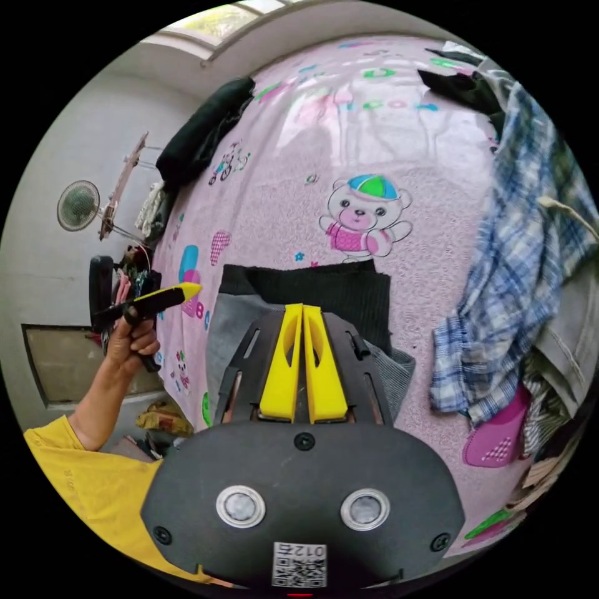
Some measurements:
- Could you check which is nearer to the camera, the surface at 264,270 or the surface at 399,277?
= surface at 399,277
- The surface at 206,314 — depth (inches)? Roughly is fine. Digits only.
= 16
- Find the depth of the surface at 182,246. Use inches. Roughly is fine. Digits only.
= 22
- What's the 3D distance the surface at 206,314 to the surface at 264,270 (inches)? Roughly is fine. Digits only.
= 10
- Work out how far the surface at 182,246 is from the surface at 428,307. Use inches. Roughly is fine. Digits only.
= 30
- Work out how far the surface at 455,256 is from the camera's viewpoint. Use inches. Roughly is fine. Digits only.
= 6
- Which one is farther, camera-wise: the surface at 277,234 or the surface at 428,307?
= surface at 277,234
